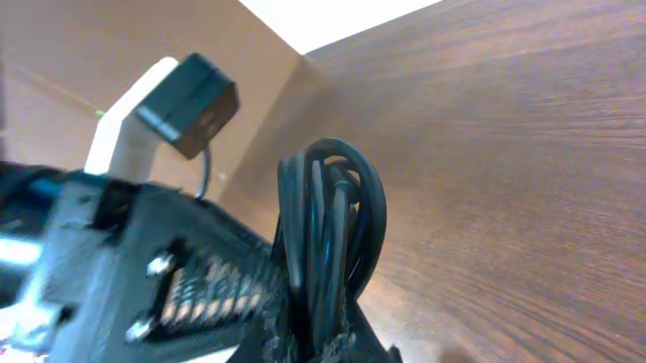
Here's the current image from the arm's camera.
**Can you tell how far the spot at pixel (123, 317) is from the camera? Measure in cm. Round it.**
11 centimetres

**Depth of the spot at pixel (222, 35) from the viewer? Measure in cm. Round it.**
84 centimetres

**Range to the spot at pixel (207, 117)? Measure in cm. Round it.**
17 centimetres

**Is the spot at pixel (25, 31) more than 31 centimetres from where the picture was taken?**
Yes

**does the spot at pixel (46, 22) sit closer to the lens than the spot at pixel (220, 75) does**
No

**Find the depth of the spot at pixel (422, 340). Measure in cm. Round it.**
28 centimetres

